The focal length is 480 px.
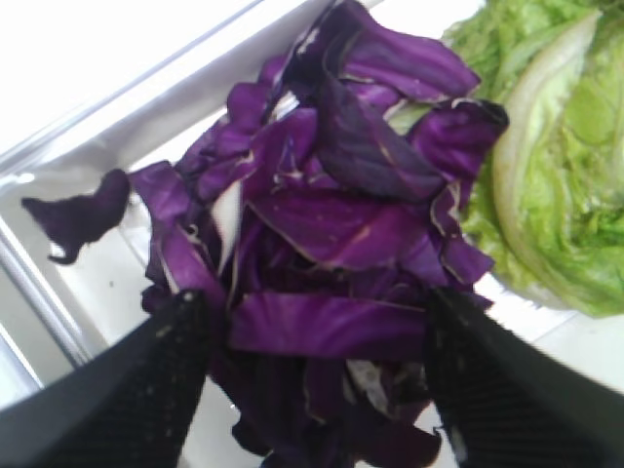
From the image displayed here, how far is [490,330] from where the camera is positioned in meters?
0.093

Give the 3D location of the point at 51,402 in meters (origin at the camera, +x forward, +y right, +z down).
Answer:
(0.069, -0.038, 0.027)

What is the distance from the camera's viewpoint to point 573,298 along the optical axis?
14.6 cm

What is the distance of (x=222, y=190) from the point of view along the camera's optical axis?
13.8 cm

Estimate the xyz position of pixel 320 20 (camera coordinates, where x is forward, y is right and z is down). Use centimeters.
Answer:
(12.7, 0.2, -5.0)

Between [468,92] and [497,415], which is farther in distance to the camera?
[468,92]

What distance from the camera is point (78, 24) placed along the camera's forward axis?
0.150 m

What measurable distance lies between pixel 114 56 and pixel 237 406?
112mm

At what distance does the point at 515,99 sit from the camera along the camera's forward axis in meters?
0.127

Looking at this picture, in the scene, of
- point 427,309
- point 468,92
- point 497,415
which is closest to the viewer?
point 497,415

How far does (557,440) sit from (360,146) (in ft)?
0.259

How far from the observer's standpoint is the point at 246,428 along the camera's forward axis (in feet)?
0.467

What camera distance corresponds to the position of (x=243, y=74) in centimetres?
13.7

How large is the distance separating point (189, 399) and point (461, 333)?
61 millimetres

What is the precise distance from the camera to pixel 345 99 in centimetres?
12.2

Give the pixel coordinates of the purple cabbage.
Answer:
[331, 245]

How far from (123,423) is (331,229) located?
0.217 feet

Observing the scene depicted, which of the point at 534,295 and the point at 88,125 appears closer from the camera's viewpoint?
the point at 88,125
